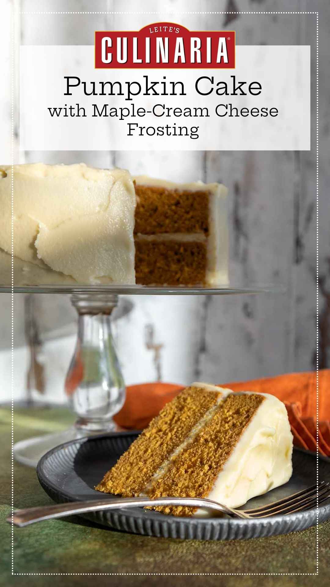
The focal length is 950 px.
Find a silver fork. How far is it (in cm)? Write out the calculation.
Location: (194, 502)
Endpoints: (6, 519), (328, 498)
Apparent span = sqrt((328 - 6)^2 + (519 - 498)^2) = 323 px
Physical span: about 17.1 cm
Depth = focal length * physical span / apparent span = 950 * 17.1 / 323 = 50.3 cm
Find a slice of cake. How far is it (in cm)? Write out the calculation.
Location: (207, 450)
Endpoints: (96, 487), (289, 429)
Apparent span = sqrt((289 - 96)^2 + (487 - 429)^2) = 202 px
Physical span: about 12.1 cm
Depth = focal length * physical span / apparent span = 950 * 12.1 / 202 = 56.9 cm
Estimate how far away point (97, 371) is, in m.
0.73
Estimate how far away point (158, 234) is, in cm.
79.0
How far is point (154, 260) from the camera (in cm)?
78.3
